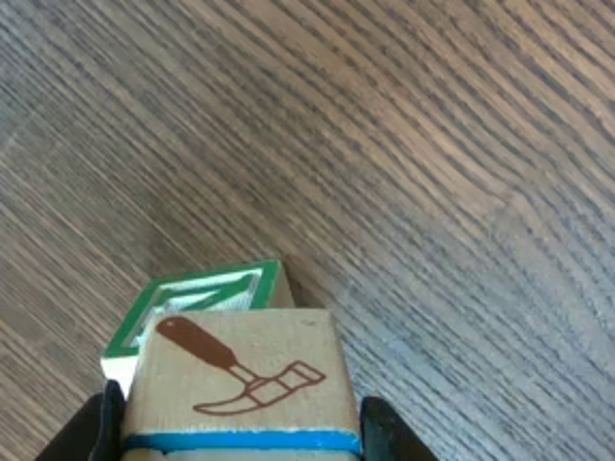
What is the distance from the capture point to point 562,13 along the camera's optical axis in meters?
0.116

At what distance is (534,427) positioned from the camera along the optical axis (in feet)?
0.495

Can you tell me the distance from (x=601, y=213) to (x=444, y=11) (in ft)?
0.152

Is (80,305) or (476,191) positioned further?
(80,305)

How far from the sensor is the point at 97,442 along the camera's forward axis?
7.8 cm

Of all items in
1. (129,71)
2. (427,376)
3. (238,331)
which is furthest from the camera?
(427,376)

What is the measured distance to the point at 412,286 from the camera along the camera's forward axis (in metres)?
0.140

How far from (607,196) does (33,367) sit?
12.8 cm

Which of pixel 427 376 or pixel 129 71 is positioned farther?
pixel 427 376

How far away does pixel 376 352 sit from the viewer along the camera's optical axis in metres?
0.147

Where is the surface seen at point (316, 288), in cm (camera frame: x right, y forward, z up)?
(0.1, 14.3, -1.1)

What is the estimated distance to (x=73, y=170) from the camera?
0.138 m

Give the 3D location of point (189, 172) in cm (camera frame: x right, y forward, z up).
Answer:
(-2.3, 13.5, 1.1)

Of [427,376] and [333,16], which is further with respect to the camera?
[427,376]

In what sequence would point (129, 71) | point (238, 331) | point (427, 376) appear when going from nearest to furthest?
point (238, 331) < point (129, 71) < point (427, 376)

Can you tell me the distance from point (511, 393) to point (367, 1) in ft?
0.275

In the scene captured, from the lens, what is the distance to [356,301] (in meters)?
0.143

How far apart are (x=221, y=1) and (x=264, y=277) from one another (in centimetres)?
5.2

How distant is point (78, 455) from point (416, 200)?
79mm

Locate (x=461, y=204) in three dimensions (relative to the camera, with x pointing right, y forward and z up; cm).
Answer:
(2.8, 13.2, 0.5)

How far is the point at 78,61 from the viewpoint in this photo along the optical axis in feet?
0.419

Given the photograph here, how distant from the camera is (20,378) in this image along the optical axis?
162 mm

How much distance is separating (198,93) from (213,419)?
0.212ft
